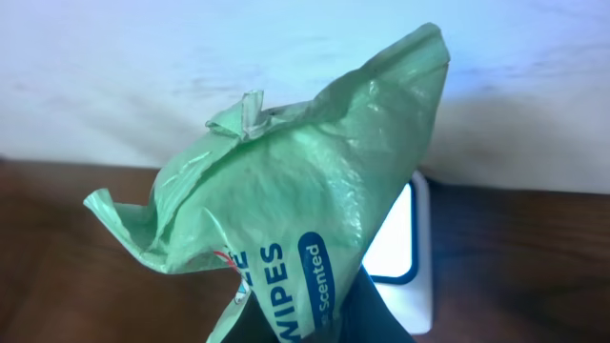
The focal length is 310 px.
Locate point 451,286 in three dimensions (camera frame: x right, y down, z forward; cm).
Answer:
(13.2, 10.3, 27.1)

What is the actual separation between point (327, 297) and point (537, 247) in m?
0.289

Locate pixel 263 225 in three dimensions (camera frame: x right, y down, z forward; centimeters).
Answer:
(-0.8, 1.2, 6.6)

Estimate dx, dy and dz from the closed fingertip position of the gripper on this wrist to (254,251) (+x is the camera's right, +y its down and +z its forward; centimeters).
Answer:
(-1.0, -1.8, -3.0)

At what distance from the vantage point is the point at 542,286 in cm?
25.1

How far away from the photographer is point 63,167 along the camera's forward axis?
1.815 ft

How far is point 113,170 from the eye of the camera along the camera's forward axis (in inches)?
19.88

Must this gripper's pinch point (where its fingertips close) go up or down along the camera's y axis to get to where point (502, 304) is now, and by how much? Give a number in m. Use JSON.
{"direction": "down", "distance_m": 0.076}

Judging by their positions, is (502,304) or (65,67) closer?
(502,304)

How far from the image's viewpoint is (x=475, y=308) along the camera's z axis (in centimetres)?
25.6

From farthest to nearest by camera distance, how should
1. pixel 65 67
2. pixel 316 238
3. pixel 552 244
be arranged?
1. pixel 65 67
2. pixel 552 244
3. pixel 316 238

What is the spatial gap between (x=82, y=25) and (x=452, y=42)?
0.311 m

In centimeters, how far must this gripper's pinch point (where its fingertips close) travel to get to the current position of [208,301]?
27.0

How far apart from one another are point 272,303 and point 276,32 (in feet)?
0.712

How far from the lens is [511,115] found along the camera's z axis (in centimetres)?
23.8

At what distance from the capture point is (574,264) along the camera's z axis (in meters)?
0.254

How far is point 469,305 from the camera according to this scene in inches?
10.17

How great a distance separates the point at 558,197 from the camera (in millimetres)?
288

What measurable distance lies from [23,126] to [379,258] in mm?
569

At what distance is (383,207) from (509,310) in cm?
25.5

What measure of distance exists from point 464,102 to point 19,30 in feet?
1.370

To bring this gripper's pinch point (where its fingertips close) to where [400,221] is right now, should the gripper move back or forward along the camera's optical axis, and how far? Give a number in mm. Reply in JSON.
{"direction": "forward", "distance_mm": 149}

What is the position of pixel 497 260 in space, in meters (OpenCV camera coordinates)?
(0.173, 0.081, 0.272)

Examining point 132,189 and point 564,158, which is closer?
point 564,158

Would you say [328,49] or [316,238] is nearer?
[316,238]

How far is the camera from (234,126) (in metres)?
0.075

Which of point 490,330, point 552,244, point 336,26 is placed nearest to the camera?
point 336,26
